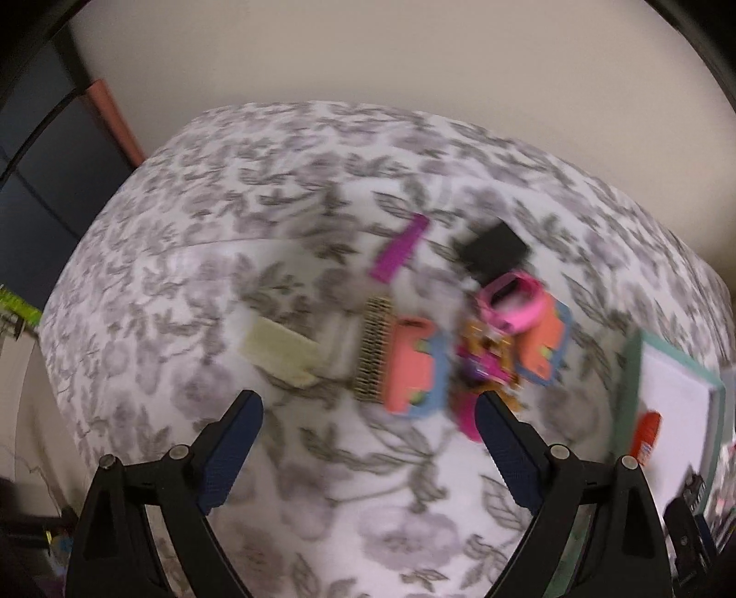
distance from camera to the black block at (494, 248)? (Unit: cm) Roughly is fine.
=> 21cm
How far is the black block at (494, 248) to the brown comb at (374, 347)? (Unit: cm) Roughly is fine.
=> 13cm
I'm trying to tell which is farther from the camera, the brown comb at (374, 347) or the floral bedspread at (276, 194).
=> the floral bedspread
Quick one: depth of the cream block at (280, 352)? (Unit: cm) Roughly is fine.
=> 22cm
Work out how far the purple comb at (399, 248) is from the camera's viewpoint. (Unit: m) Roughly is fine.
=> 0.24m
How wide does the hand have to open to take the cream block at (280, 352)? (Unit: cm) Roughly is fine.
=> 4cm
